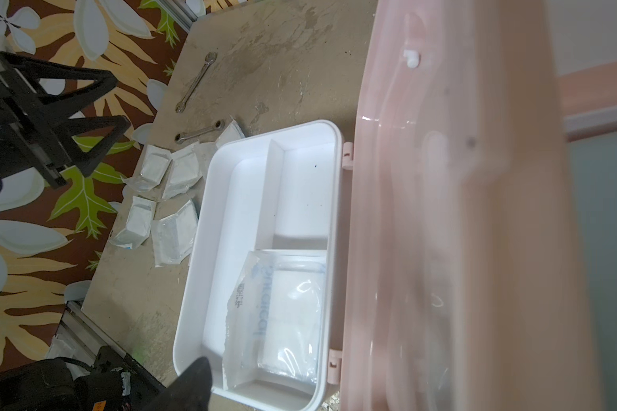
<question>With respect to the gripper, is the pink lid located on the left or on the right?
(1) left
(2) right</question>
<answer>(2) right</answer>
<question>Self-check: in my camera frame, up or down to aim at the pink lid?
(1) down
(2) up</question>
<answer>(2) up</answer>
